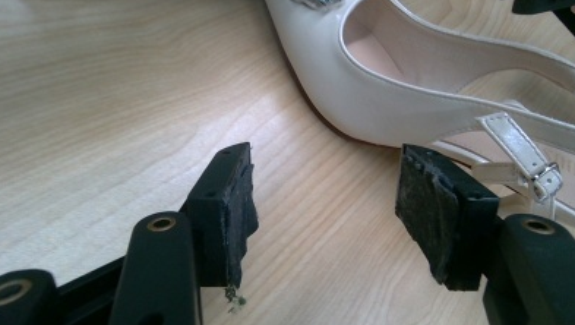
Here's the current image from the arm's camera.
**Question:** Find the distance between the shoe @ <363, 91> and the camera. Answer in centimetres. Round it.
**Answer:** 15 cm

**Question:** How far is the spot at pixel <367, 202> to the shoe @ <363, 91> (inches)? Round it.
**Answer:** 2 in

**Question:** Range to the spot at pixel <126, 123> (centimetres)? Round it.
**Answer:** 14 cm

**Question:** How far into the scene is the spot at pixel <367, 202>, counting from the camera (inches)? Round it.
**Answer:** 7 in

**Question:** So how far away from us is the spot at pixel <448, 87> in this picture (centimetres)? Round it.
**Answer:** 19 cm

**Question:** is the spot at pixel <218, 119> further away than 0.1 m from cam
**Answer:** yes

